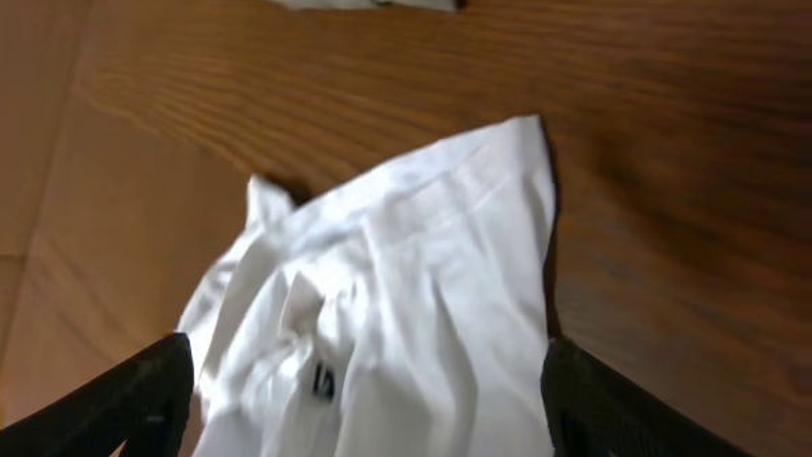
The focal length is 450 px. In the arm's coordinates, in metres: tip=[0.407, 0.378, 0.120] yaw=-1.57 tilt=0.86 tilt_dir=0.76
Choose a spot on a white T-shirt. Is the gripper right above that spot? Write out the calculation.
White T-shirt: at (401, 280)
Spot straight below the gripper: (547, 324)
Error right in the picture ≈ -0.069 m
Error up in the picture ≈ 0.018 m
Picture right, in the arm's axes = (cos(yaw), sin(yaw)) = (cos(-1.57), sin(-1.57)) = (0.001, -1.000)
Picture up, in the arm's axes = (-sin(yaw), cos(yaw)) = (1.000, 0.001)
Move = error right · picture right + error up · picture up = -0.069 · (0.001, -1.000) + 0.018 · (1.000, 0.001) = (0.018, 0.069) m
Goal = tip + move = (0.407, 0.378) + (0.018, 0.069) = (0.425, 0.447) m
Length of the move = √(0.018² + 0.069²) = 0.071 m
Lined up (within 0.02 m)? 0.071 ≥ 0.02, so no
